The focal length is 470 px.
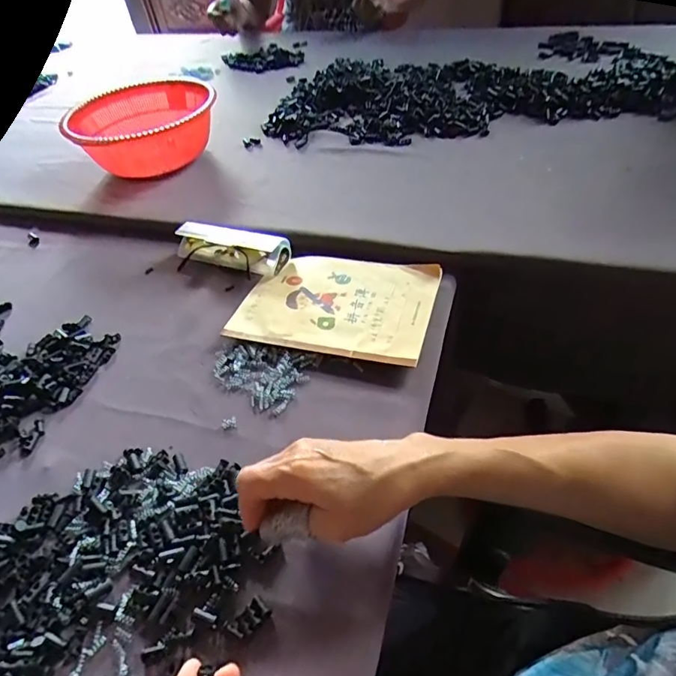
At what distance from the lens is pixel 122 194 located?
750 mm

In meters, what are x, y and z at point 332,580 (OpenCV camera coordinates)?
(-0.004, 0.169, 0.329)

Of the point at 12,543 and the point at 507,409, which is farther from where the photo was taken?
the point at 507,409

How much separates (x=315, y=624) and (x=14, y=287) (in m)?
0.579

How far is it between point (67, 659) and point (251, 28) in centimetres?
142.4

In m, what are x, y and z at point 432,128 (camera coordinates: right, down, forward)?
(0.154, -0.340, 0.764)

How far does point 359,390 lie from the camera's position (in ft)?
1.462

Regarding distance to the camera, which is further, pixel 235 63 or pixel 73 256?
pixel 235 63

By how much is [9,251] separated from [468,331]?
2.230 ft

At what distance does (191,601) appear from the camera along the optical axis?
32.8 cm

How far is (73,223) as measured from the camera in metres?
0.715

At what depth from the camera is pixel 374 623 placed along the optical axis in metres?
0.313

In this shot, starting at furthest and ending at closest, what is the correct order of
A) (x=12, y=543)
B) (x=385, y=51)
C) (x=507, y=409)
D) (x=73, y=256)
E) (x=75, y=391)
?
(x=385, y=51)
(x=507, y=409)
(x=73, y=256)
(x=75, y=391)
(x=12, y=543)

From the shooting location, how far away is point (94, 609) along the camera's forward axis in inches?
13.08

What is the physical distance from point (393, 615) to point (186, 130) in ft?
2.484

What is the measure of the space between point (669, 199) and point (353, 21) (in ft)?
3.513

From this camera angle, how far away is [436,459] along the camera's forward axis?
30.0cm

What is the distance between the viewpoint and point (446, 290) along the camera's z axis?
53.3cm

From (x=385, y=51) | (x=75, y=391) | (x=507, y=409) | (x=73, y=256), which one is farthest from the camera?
(x=385, y=51)

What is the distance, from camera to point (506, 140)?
747mm

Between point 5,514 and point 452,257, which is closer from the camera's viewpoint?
point 5,514

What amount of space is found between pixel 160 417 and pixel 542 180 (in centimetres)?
63.9

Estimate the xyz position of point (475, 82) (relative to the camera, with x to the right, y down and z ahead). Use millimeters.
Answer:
(260, -482, 889)
